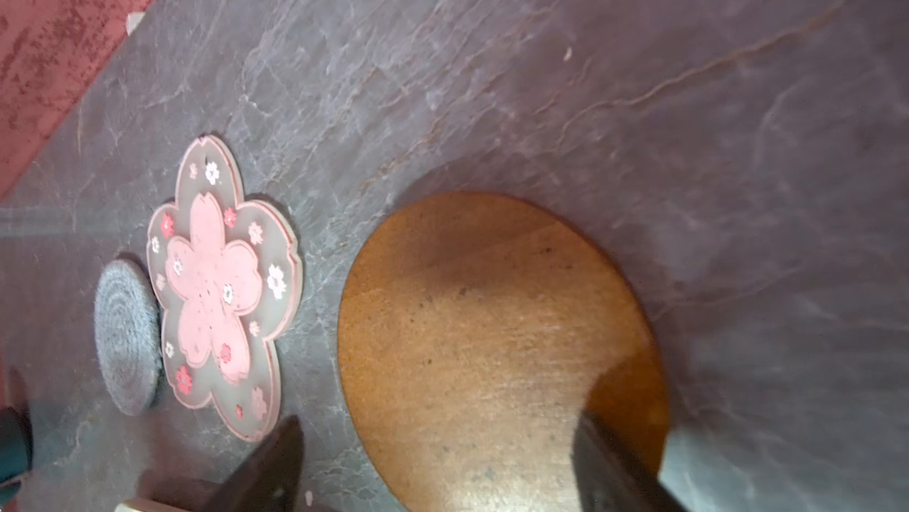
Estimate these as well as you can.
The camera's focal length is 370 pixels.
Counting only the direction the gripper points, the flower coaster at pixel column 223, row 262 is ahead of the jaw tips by 11 centimeters.
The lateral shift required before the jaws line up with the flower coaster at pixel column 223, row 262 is 12 centimeters left.
